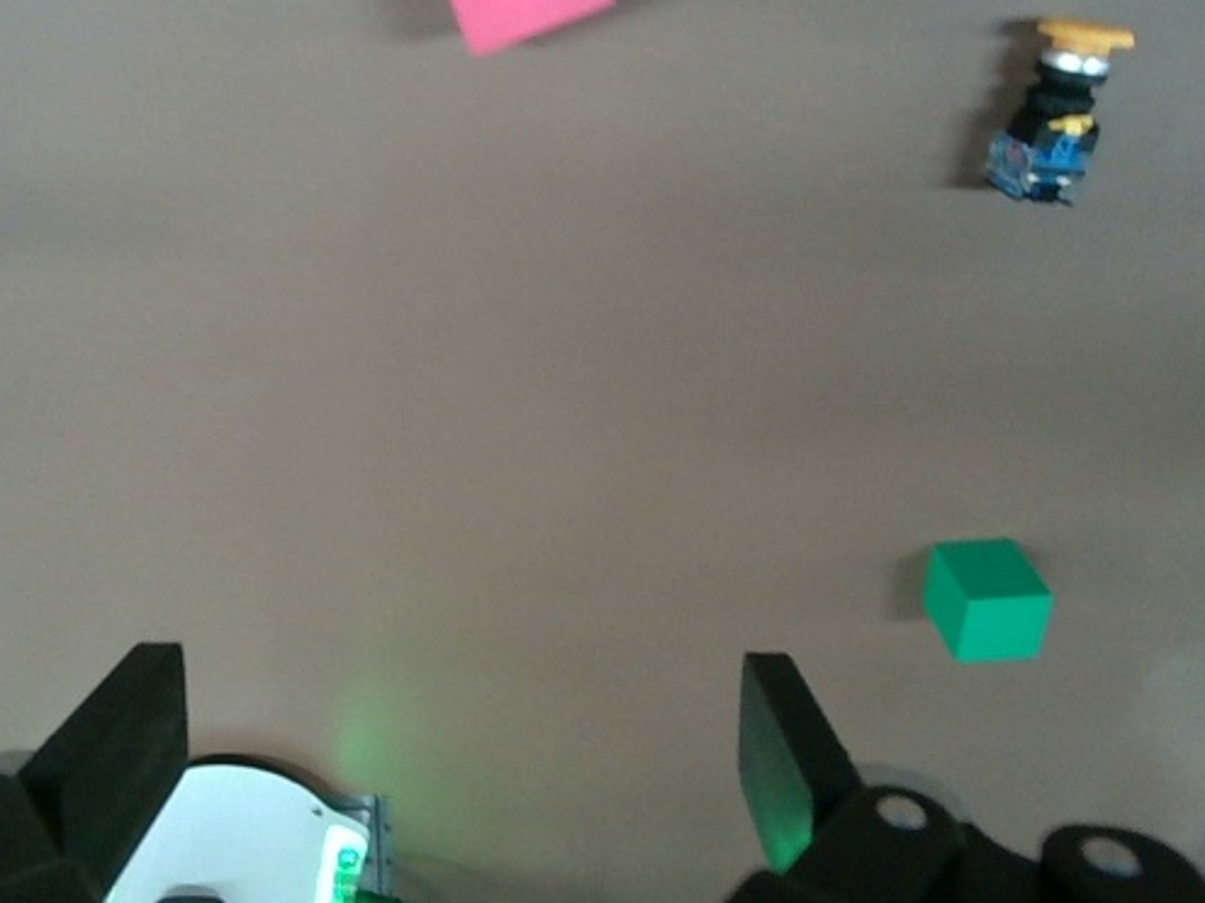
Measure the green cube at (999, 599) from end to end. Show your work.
True span ≈ 7.0 cm
Edge pixels: (926, 599), (1052, 599)
Apparent span = 1052 − 926 = 126 px
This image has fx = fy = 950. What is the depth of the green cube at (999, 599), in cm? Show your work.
Distance from the camera = focal length × true span ÷ apparent span = 950 × 7.0 ÷ 126 = 52.8 cm
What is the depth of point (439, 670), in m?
0.61
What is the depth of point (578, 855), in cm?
70.8
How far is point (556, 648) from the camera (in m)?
0.60
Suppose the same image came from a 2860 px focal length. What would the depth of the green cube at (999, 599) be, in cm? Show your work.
Distance from the camera = focal length × true span ÷ apparent span = 2860 × 7.0 ÷ 126 = 158.9 cm
